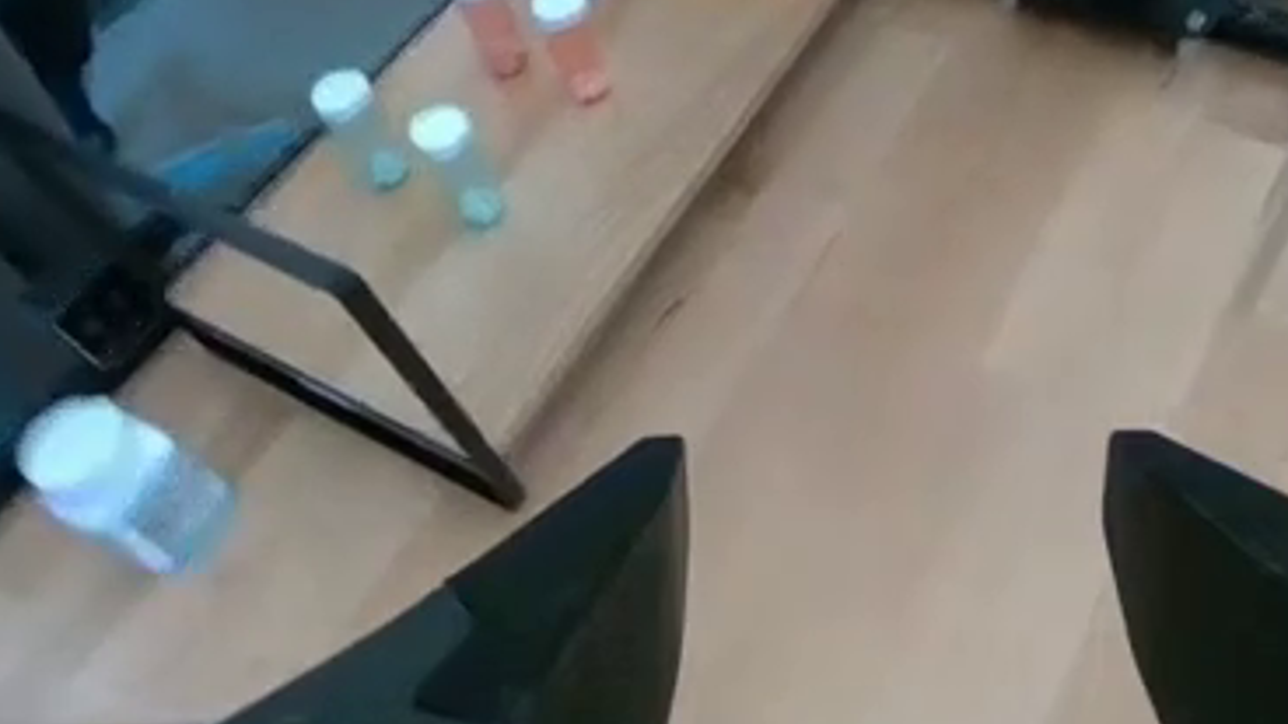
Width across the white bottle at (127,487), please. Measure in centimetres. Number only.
4.9
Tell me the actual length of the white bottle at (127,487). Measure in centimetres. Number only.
9.5
